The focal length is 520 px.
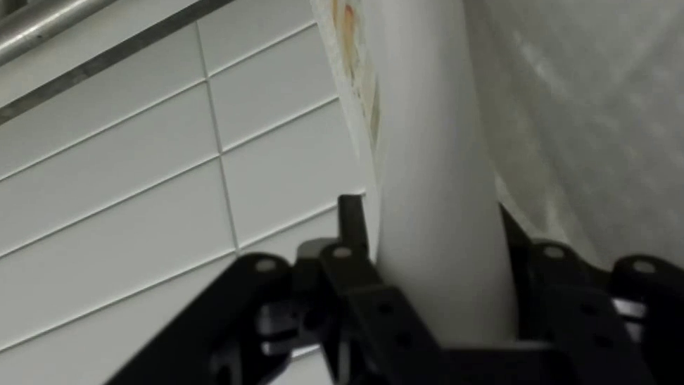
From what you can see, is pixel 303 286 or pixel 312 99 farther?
pixel 312 99

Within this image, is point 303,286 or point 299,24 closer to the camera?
point 303,286

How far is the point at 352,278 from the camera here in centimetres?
11.7

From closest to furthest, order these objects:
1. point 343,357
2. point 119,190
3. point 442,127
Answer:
point 343,357 < point 442,127 < point 119,190

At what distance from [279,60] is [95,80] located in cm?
16.2

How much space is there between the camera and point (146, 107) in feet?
1.258

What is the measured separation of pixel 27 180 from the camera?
0.399 meters

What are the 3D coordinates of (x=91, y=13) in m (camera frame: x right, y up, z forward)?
(-0.174, 0.125, 0.349)

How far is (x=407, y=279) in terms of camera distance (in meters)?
0.128

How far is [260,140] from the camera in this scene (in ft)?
1.104

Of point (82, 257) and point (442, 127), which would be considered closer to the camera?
point (442, 127)

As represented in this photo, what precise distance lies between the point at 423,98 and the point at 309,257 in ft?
0.171

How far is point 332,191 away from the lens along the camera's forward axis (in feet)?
0.998

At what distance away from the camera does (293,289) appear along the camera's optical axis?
12.0 centimetres

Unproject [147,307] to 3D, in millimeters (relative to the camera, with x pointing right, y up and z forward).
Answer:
(-118, -70, 312)

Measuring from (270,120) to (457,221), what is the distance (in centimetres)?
23.0

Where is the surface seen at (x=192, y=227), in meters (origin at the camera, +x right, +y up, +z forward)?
(-0.095, -0.022, 0.326)

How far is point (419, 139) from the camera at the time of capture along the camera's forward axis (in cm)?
13.7

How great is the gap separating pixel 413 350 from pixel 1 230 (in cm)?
40.6

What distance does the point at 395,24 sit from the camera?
0.148 m

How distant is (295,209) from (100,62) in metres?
0.181

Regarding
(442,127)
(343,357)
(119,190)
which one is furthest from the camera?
(119,190)

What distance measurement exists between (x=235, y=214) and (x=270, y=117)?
0.228 feet
